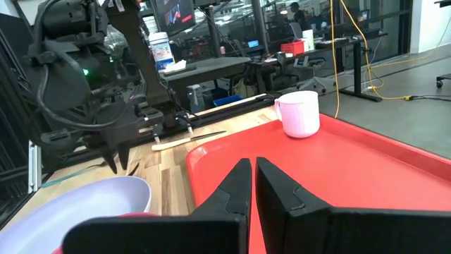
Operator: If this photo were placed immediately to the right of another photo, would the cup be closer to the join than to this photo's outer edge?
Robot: no
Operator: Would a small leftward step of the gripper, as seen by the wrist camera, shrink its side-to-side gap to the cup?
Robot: no
